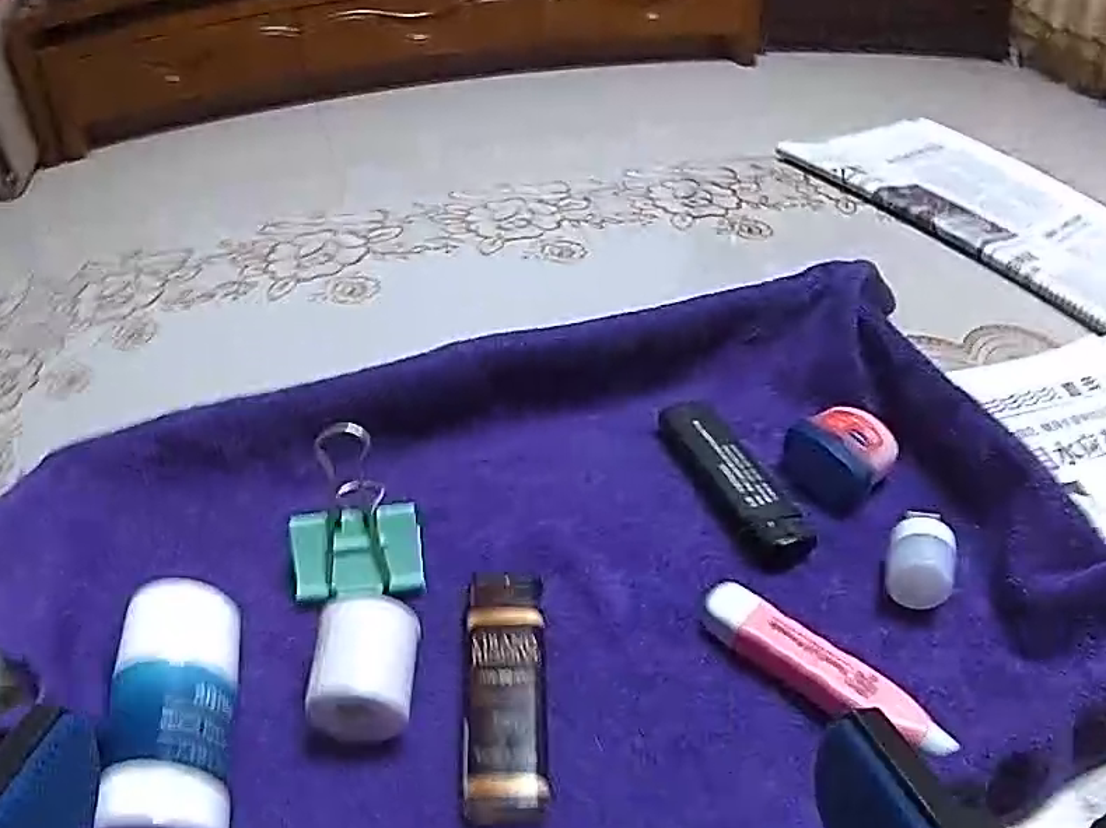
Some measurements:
If the photo were a map with north at the top, would the black lighter at (735, 484) be south of the white cap at (360, 670)?
no
Which way would you flick the blue-and-pink jar at (842, 458), right or left from the camera's view, to shrink its gap to the green binder clip at (353, 548)?
left
Sliding the camera sideways to centre the wooden cabinet at (387, 30), which way should it move, right or left?
left
To set a sponge in the same half of the image as the small white USB light at (917, 560), should the robot put it in the left or right half?
right
A horizontal line sweeps down the photo from the top edge. Which of the pink highlighter at (822, 662) or the black lighter at (735, 484) does it touch first?
the black lighter
